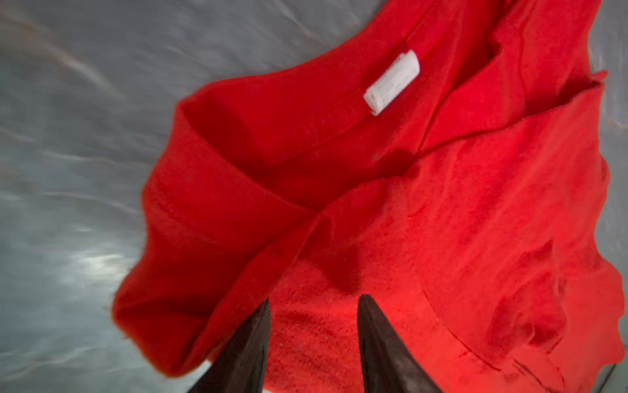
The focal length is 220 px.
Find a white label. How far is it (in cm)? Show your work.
Pixel: (404, 68)
Endpoints: (369, 105), (416, 57)
Span in pixels = √((416 - 369)² + (105 - 57)²) = 67 px
Physical span ≈ 2.9 cm
Distance from the camera = focal length · physical span / span in pixels = 220 · 2.9 / 67 = 9.5 cm
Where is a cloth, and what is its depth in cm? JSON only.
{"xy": [435, 205], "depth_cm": 11.7}
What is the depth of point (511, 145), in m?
0.13
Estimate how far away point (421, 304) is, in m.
0.13
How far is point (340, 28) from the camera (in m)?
0.09
